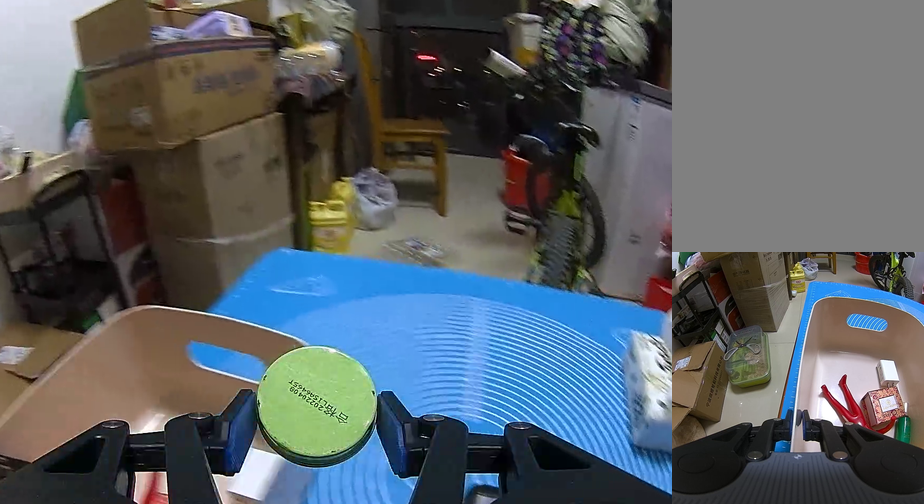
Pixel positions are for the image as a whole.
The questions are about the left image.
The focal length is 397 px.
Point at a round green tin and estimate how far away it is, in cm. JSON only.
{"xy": [317, 405], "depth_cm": 12.3}
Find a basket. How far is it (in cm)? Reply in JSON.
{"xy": [119, 357], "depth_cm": 32.2}
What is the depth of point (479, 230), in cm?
170.2
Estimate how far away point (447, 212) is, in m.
1.894
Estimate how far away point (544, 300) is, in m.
0.487
